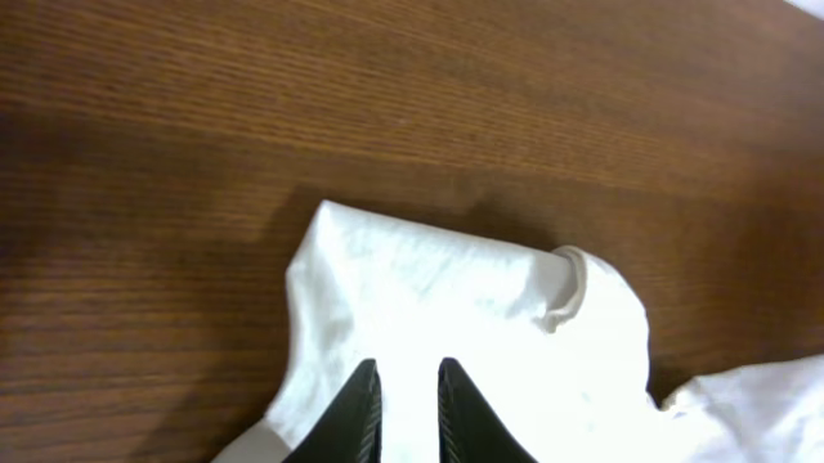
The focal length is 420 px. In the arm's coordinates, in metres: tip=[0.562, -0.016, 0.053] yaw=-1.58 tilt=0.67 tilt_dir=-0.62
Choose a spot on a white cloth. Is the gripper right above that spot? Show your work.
White cloth: at (413, 293)
Where the gripper would land: (349, 341)
Error right in the image: about 0.022 m
Error up in the image: about 0.016 m
Image right, in the arm's axes = (cos(yaw), sin(yaw)) = (cos(-1.58), sin(-1.58)) = (-0.009, -1.000)
Image up, in the arm's axes = (-sin(yaw), cos(yaw)) = (1.000, -0.009)
Move = error right * image right + error up * image up = 0.022 * (-0.009, -1.000) + 0.016 * (1.000, -0.009) = (0.016, -0.022) m
Goal = tip + move = (0.562, -0.016) + (0.016, -0.022) = (0.578, -0.038) m
Distance to move = sqrt(0.016^2 + (-0.022)^2) = 0.027 m
Lined up (within 0.02 m)? 0.027 >= 0.02, so no
